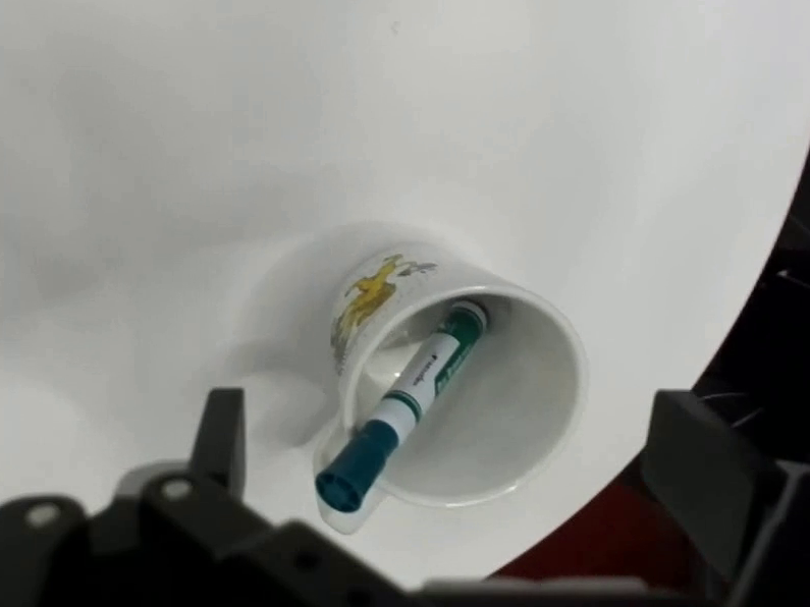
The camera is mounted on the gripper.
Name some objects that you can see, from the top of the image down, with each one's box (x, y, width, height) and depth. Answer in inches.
- white mug: [315, 242, 272, 291], 12.5 in
- green marker: [316, 300, 172, 212], 9.9 in

